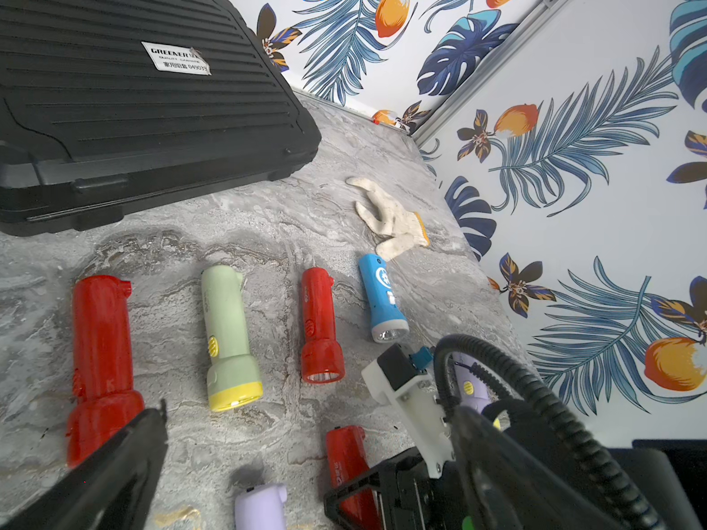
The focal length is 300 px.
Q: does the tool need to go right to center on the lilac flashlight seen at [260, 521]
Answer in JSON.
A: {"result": false}
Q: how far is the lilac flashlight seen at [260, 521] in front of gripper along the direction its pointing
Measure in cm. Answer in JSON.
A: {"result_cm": 5.3}
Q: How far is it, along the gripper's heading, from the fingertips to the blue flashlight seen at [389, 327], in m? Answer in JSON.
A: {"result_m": 0.237}
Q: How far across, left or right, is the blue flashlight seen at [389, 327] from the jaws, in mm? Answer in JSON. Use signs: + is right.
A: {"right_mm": 100}
